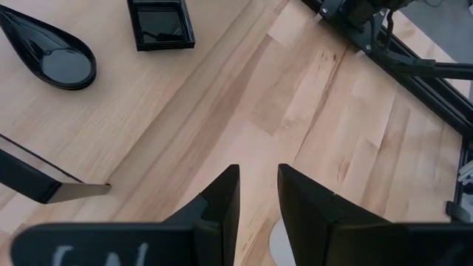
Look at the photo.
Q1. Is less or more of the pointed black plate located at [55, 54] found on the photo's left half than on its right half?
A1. More

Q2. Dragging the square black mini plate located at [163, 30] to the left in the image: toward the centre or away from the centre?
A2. Away from the centre

